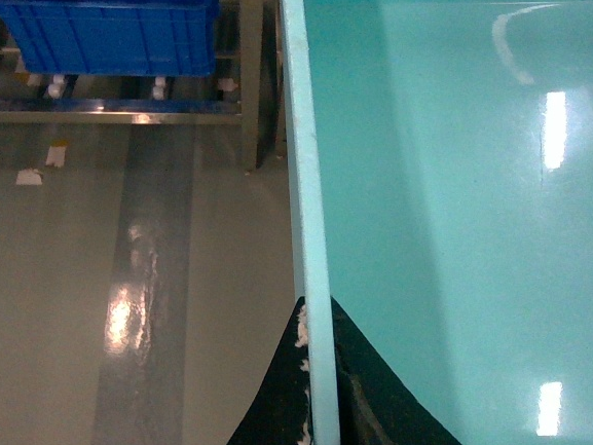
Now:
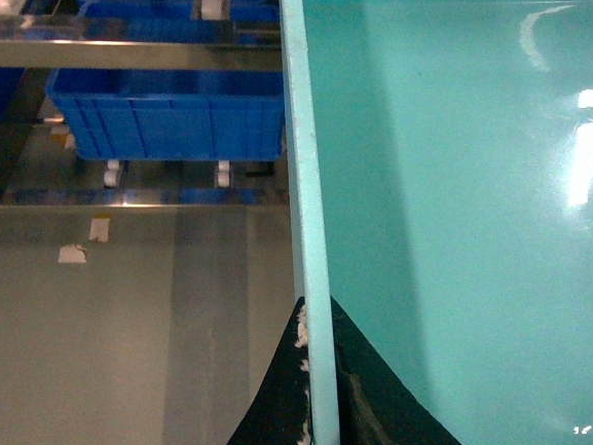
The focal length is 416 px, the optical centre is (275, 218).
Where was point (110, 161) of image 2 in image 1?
[56, 76]
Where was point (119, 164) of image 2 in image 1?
[64, 79]
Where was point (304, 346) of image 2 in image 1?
on the gripper
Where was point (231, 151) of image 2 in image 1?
[165, 66]
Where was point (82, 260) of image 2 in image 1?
[39, 182]
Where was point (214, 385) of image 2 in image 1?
[152, 291]
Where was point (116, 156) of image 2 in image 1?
[60, 70]
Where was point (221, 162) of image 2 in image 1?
[158, 78]
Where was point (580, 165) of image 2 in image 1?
out of view
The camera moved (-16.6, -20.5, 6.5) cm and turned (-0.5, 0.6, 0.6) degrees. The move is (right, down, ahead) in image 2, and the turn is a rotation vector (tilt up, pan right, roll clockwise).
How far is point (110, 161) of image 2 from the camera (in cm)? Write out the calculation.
Same point in image 1: (56, 76)
Lens distortion: small
With the camera's turn undone = (56, 76) rotated by (0.5, -0.6, -0.6) degrees = (48, 73)
Disparity in y = 73 - 161 = -88 px
Pixels from centre = 73 - 218 = -145 px
Depth = (focal length * move down - pixels from centre * move ahead) / disparity = (416 * (-20.5) - (-145) * 6.5) / (-88) = (-8528 - (-942.5)) / (-88) = -7585.5 / (-88) = 86.2 cm
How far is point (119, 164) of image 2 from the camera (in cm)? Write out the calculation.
Same point in image 1: (64, 79)
Lens distortion: small
With the camera's turn undone = (64, 79) rotated by (0.5, -0.6, -0.6) degrees = (56, 76)
Disparity in y = 76 - 164 = -88 px
Pixels from centre = 76 - 218 = -142 px
Depth = (focal length * move down - pixels from centre * move ahead) / disparity = (416 * (-20.5) - (-142) * 6.5) / (-88) = (-8528 - (-923)) / (-88) = -7605 / (-88) = 86.4 cm
